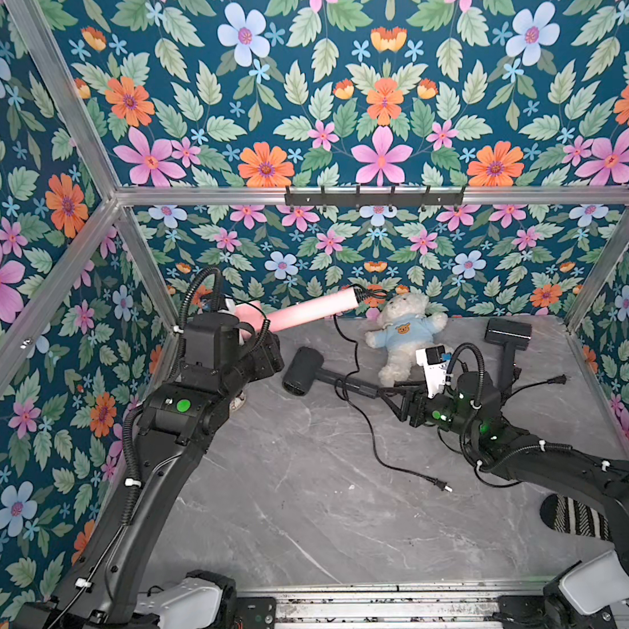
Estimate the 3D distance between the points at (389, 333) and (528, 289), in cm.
42.5
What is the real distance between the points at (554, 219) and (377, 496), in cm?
77.3
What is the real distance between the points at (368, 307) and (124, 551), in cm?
93.4
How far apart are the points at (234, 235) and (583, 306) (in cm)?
98.1
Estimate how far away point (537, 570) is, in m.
0.81
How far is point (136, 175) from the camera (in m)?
0.93
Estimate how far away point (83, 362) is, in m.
0.88
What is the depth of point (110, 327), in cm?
98.1
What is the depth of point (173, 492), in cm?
45.9
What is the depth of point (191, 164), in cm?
90.7
